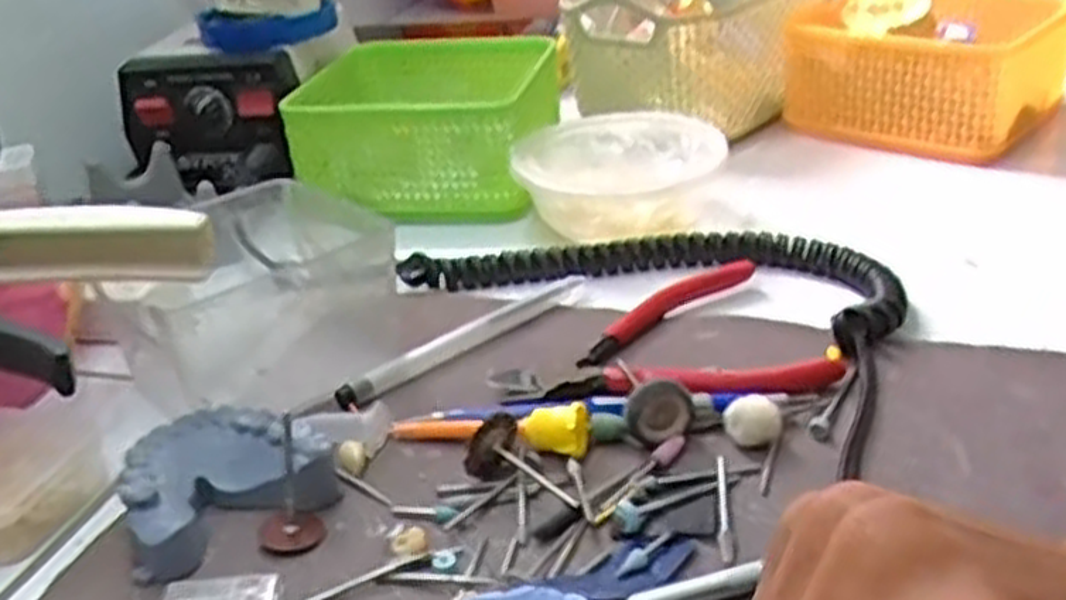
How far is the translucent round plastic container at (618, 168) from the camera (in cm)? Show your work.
Opposite edges: (511, 173), (728, 145)
Actual span ≈ 11.1 cm
Apparent span = √((728 - 511)² + (173 - 145)²) = 219 px
Focal length ≈ 1060 px
Distance from the camera = focal length · actual span / apparent span = 1060 · 11.1 / 219 = 53.7 cm
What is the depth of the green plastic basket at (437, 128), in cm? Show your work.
Opposite edges: (282, 125), (559, 116)
Actual span ≈ 15.9 cm
Apparent span = √((559 - 282)² + (125 - 116)²) = 277 px
Distance from the camera = focal length · actual span / apparent span = 1060 · 15.9 / 277 = 60.8 cm
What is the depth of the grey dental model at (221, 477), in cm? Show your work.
Opposite edges: (129, 536), (331, 440)
Actual span ≈ 7.4 cm
Apparent span = √((331 - 129)² + (536 - 440)²) = 224 px
Distance from the camera = focal length · actual span / apparent span = 1060 · 7.4 / 224 = 35.0 cm
